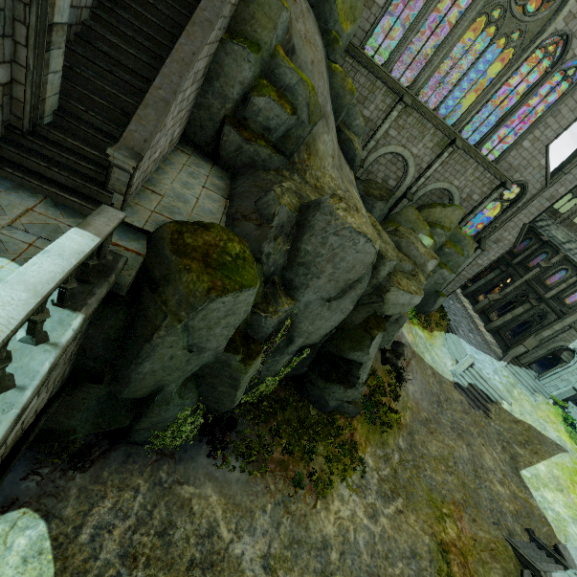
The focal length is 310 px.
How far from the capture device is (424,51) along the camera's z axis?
41546mm

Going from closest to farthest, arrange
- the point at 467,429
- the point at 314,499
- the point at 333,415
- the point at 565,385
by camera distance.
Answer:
the point at 314,499
the point at 333,415
the point at 467,429
the point at 565,385

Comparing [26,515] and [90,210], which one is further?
[26,515]

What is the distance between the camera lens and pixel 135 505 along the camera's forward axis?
860cm

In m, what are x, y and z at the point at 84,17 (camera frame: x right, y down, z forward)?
(-4.54, -6.03, 6.68)

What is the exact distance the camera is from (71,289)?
4.17 metres

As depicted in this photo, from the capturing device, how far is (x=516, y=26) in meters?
17.3

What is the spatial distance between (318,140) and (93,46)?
875 centimetres

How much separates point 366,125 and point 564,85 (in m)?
14.7

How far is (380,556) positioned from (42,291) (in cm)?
1422

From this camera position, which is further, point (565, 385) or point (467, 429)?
point (565, 385)

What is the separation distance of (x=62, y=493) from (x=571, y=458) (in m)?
28.4

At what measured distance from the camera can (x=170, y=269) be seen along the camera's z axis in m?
6.13

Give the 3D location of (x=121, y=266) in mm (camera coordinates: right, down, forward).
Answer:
(-3113, -414, 5665)

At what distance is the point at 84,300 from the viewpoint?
463cm

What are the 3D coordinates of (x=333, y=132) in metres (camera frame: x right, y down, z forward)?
(2.10, -7.31, 14.22)

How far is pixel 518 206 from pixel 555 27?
11.6 metres

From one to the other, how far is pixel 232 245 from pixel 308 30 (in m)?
11.0

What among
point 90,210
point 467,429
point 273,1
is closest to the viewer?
point 90,210

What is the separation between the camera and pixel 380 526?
1228 centimetres

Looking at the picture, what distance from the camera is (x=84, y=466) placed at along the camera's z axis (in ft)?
27.9

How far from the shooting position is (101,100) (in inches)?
262

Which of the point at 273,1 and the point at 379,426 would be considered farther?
the point at 379,426
